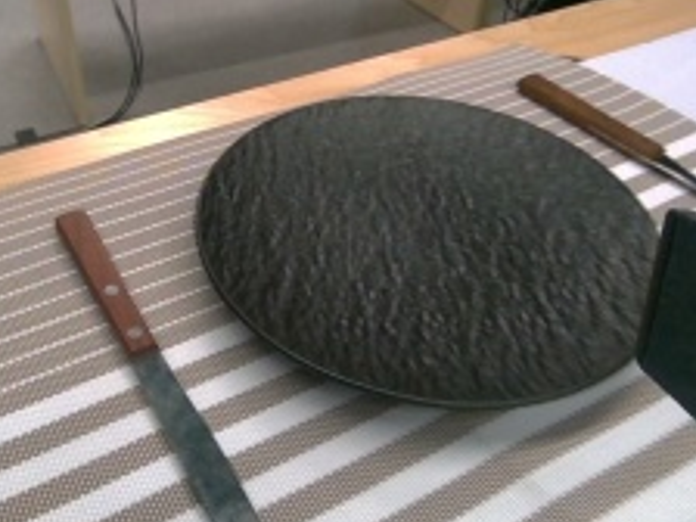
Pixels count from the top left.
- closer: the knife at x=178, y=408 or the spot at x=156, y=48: the knife at x=178, y=408
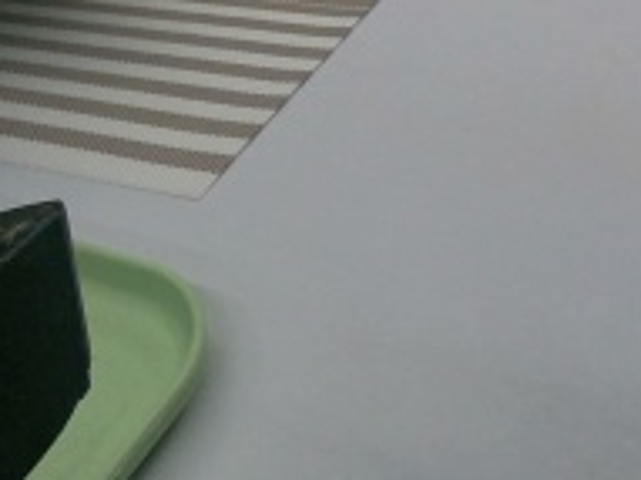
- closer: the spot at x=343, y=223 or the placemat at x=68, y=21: the spot at x=343, y=223
